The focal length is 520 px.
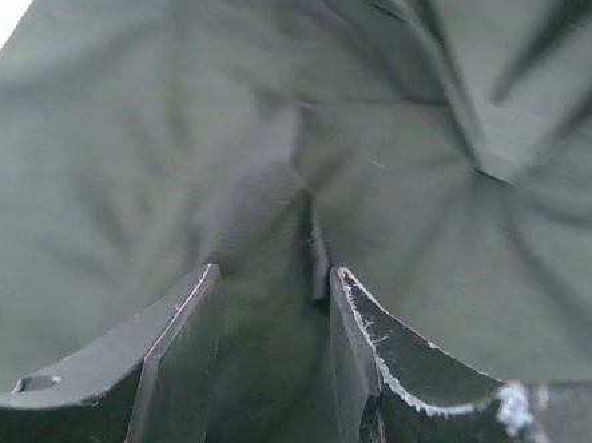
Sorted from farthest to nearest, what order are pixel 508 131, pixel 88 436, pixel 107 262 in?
pixel 107 262
pixel 508 131
pixel 88 436

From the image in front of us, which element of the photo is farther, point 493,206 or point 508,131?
point 493,206

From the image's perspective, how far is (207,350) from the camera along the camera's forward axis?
124 mm

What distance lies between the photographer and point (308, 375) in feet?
0.527

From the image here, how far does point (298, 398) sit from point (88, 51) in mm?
132

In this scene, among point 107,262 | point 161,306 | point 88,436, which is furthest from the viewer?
point 107,262

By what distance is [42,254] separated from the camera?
0.549 ft

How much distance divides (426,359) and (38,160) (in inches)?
5.57

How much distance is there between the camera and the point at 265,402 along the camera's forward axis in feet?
0.522

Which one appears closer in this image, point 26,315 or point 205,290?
point 205,290

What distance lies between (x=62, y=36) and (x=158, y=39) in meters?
0.032

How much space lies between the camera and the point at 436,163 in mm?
172

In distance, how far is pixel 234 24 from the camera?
0.174 meters

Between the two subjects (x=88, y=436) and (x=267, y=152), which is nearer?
(x=88, y=436)

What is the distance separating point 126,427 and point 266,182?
10.3 cm

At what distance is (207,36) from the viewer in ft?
0.568

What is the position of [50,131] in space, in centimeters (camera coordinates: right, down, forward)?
(-8.1, -3.0, 17.0)

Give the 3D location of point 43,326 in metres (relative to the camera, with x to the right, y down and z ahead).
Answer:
(-0.079, 0.033, 0.166)

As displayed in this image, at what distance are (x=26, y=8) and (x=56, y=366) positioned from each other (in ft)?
0.466

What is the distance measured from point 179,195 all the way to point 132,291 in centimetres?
3.4

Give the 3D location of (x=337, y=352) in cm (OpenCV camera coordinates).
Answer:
(0.9, 2.9, 11.8)

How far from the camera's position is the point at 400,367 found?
8.0 cm

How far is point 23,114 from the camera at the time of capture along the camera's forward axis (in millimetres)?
170
